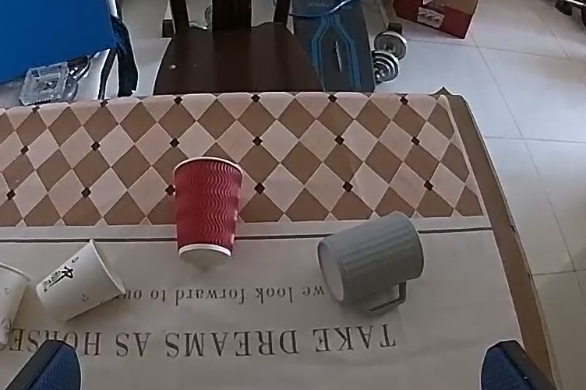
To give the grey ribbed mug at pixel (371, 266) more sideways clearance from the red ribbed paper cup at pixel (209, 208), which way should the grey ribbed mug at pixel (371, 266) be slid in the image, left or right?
right
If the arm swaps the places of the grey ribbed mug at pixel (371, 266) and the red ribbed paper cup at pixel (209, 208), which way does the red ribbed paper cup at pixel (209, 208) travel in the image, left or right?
right
